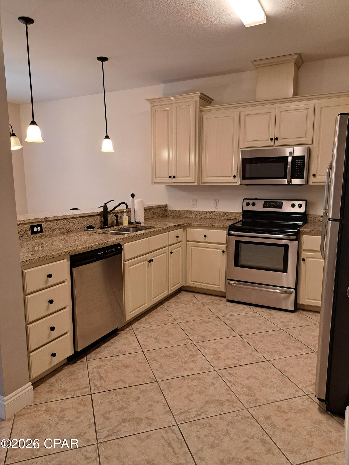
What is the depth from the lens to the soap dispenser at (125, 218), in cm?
378.9
